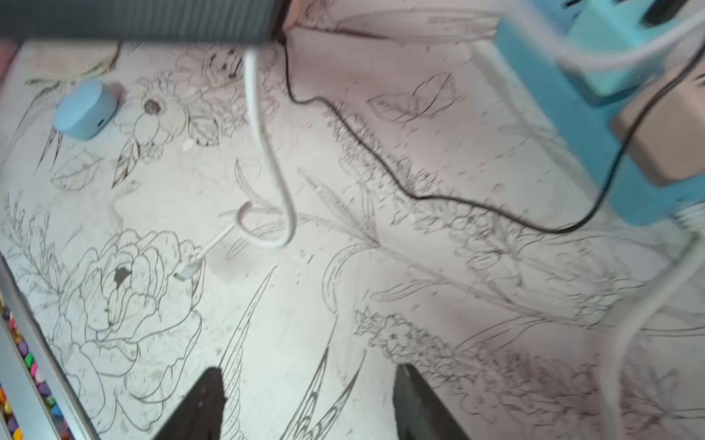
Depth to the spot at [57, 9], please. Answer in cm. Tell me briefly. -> From where the picture was taken, the spot at [57, 9] is about 5.3 centimeters away.
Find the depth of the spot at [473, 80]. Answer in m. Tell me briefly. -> The depth of the spot at [473, 80] is 0.259 meters.
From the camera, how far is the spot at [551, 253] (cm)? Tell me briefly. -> In this image, the depth of the spot at [551, 253] is roughly 21.7 centimeters.
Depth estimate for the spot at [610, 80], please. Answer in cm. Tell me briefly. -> The camera sees the spot at [610, 80] at a depth of 18.3 centimeters.
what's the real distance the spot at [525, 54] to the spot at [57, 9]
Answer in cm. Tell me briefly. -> The real-world distance between the spot at [525, 54] and the spot at [57, 9] is approximately 25.7 centimeters.
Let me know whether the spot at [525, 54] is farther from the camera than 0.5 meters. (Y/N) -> N
